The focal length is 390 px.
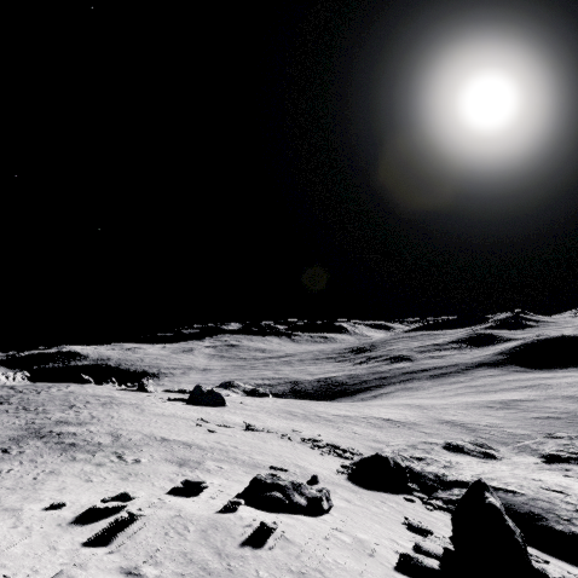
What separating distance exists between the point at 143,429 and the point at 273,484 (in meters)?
19.0

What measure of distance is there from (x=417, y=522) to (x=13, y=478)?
686 inches

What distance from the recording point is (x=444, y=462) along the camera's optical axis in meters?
31.0

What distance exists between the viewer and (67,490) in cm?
1337

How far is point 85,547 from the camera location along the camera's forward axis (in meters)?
8.17

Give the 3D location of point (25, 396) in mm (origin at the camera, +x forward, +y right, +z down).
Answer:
(48585, -35084, 14661)

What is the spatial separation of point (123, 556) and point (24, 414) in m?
34.8

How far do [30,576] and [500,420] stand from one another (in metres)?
64.0

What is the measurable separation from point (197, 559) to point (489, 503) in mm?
7952

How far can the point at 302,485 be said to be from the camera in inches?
538

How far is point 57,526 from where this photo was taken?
30.0 ft

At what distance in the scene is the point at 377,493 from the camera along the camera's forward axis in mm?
20389

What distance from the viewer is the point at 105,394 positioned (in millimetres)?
48735

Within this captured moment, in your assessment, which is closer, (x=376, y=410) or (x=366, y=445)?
(x=366, y=445)

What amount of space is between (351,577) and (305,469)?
14.3 m

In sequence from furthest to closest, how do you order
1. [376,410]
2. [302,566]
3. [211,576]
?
[376,410]
[302,566]
[211,576]

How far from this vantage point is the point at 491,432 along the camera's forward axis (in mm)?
49983

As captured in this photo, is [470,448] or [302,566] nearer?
[302,566]

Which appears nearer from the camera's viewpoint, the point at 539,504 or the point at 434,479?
the point at 539,504

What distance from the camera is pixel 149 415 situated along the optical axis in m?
35.2

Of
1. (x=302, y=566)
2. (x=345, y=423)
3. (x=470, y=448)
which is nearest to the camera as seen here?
(x=302, y=566)

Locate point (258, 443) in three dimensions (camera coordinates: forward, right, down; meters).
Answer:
(29.38, -2.46, 12.46)

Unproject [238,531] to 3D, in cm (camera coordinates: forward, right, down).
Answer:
(964, -134, 654)
